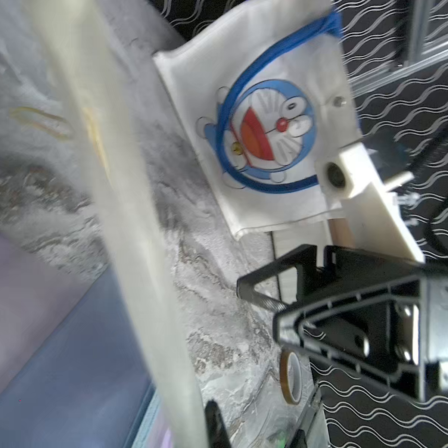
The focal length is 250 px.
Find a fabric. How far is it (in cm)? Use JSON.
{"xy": [280, 133], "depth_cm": 31.3}
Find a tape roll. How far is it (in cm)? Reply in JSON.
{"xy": [290, 367], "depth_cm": 45.2}
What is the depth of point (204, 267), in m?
0.353
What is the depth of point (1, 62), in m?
0.179
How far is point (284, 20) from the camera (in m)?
0.278
